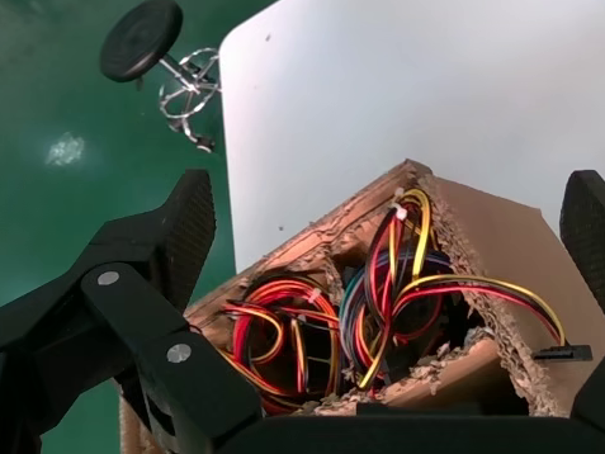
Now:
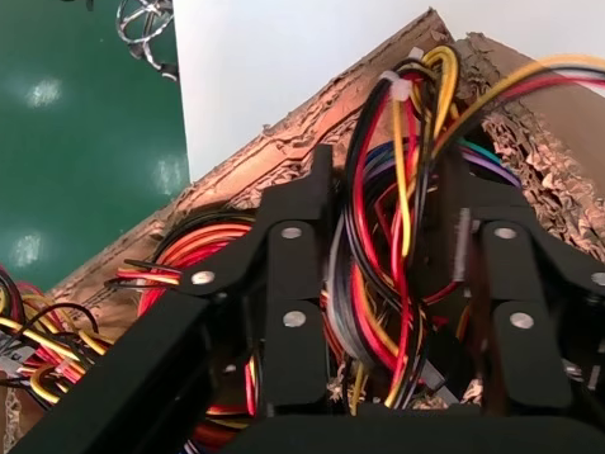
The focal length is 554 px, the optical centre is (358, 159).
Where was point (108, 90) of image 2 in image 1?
[140, 156]
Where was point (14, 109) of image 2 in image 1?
[52, 169]
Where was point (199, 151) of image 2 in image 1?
[242, 222]
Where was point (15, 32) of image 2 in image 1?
[58, 98]
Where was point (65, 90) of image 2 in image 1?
[100, 154]
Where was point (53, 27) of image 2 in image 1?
[93, 95]
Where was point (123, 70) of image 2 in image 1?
[155, 137]
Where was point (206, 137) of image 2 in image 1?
[247, 211]
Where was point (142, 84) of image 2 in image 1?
[172, 151]
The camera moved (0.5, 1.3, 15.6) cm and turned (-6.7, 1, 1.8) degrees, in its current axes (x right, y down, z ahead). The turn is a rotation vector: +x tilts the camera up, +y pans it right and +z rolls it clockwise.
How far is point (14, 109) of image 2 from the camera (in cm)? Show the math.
Match in image 1: (52, 169)
Lens distortion: small
Without the rotation = (52, 169) rotated by (6.7, -1, -1.8) degrees = (38, 114)
Shift in x = 38 − 14 = 24 px
Pixels from centre = 38 − 358 = -320 px
Depth = (focal length × move right − pixels from centre × move ahead) / shift = (554 × 0.5 − (-320) × 15.6) / 24 = (277 − (-4992)) / 24 = 5269 / 24 = 219.5 cm
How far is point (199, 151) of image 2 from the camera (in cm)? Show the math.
Match in image 1: (242, 222)
Lens distortion: small
Without the rotation = (242, 222) rotated by (6.7, -1, -1.8) degrees = (234, 161)
Shift in x = 234 − 199 = 35 px
Pixels from centre = 234 − 358 = -124 px
Depth = (focal length × move right − pixels from centre × move ahead) / shift = (554 × 0.5 − (-124) × 15.6) / 35 = (277 − (-1934.4)) / 35 = 2211.4 / 35 = 63.2 cm
